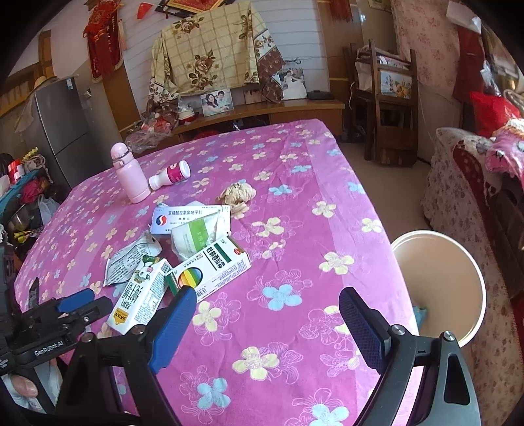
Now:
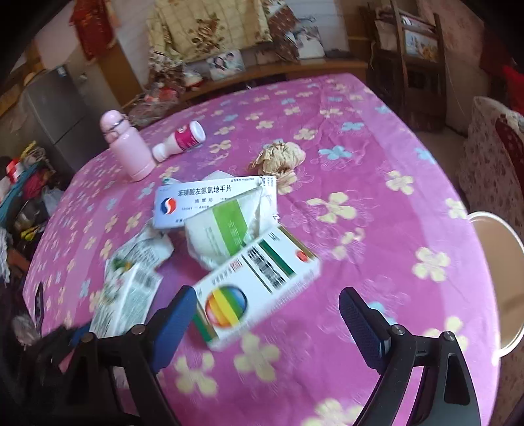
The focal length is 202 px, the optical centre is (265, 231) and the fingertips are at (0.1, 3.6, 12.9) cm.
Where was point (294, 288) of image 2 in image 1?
[231, 270]
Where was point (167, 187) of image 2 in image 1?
[161, 209]
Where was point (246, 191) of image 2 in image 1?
[210, 214]
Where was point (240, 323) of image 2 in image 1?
[197, 287]
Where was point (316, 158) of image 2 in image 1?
[266, 194]
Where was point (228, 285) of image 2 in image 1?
[192, 267]
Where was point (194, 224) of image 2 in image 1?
[177, 232]
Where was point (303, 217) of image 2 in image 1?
[248, 233]
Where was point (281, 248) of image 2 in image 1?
[226, 248]
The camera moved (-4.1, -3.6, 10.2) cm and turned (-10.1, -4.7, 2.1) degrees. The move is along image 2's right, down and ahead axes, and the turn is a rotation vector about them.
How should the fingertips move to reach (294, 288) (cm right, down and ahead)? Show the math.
Same point in image 1: (231, 270)
Lens distortion: small
Without the rotation = (231, 270) rotated by (10.1, 4.7, -2.1) degrees = (249, 235)
Shift in y = 235 - 288 = -53 px
Pixels from centre = 235 - 231 = 4 px
Depth = (focal length × move down - pixels from centre × move ahead) / shift = (202 × (-3.6) - 4 × 10.2) / (-53) = (-727.2 - 40.8) / (-53) = -768 / (-53) = 14.5 cm
Right of the camera = (x - centre x) × depth / focal length = (294 - 265) × 14.5 / 202 = 2.1 cm
Down from the camera = (y - centre y) × depth / focal length = (288 - 231) × 14.5 / 202 = 4.1 cm
Offset = (right, down, depth) - fingertips = (2.1, 4.1, 14.5) - (0.1, 3.6, 12.9) = (2.0, 0.5, 1.6) cm
Between the fingers? maybe
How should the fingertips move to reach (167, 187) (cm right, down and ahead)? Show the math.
Same point in image 1: (161, 209)
Lens distortion: too large to triangulate
Estimated depth ≈ 18.8 cm
Right of the camera ≈ -10.1 cm
Down from the camera ≈ -4.5 cm
Offset = (right, down, depth) - fingertips = (-10.1, -4.5, 18.8) - (0.1, 3.6, 12.9) = (-10.2, -8.1, 5.9) cm
Between the fingers? no
